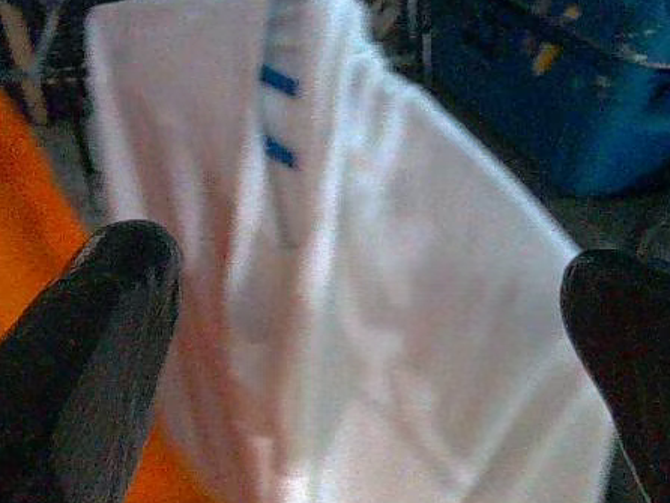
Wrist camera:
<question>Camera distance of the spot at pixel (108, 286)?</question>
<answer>7.5 centimeters.</answer>
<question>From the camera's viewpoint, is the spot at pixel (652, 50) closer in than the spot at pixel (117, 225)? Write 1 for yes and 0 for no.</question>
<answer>0</answer>
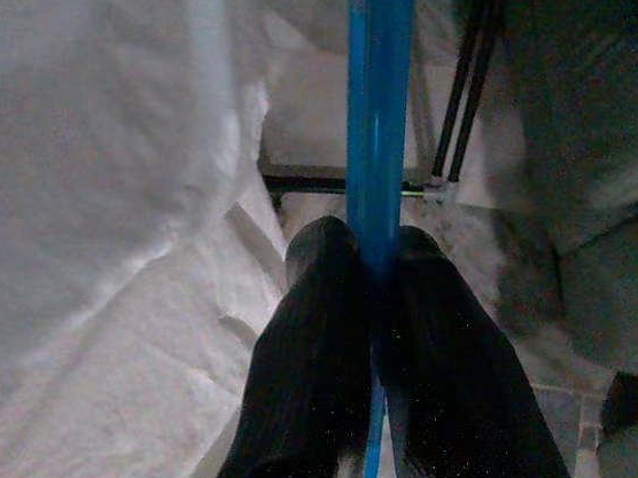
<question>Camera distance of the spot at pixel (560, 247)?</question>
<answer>66.1 centimeters.</answer>
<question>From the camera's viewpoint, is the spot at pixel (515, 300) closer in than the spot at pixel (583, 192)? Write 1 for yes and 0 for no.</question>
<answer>0</answer>
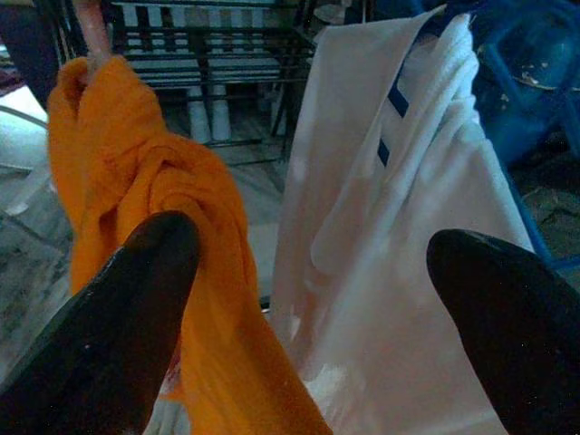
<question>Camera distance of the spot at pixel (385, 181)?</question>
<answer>24.5 centimeters.</answer>
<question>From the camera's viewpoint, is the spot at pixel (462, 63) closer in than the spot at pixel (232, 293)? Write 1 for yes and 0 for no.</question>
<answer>0</answer>
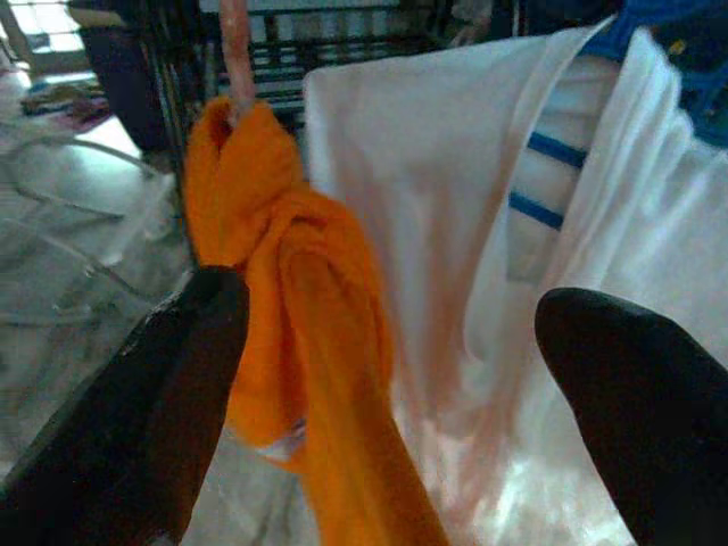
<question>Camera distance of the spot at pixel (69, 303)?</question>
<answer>108.2 centimeters.</answer>
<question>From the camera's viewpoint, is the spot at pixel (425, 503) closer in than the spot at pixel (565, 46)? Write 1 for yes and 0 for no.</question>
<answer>1</answer>
